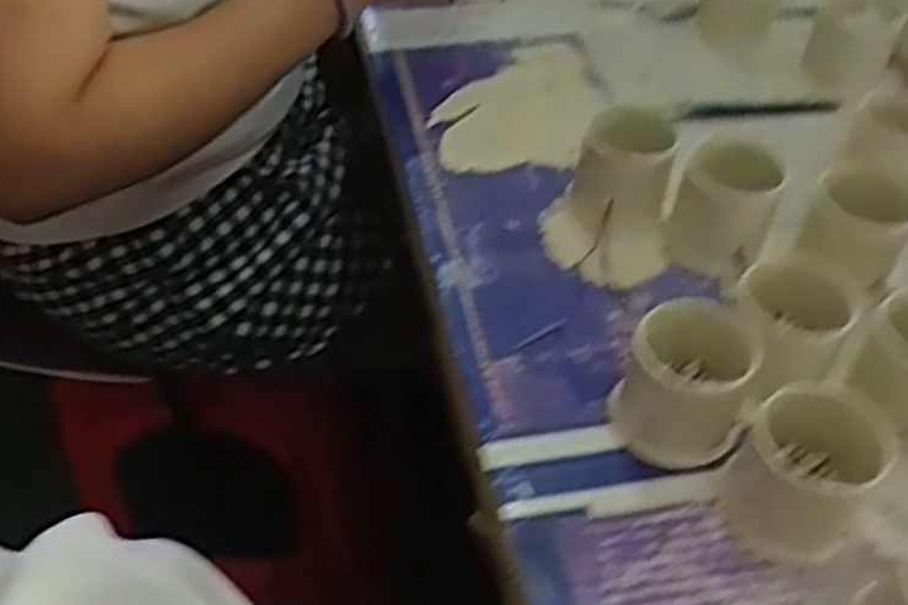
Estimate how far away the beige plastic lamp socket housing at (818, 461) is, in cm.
36.9
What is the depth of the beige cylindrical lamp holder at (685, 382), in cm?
40.6
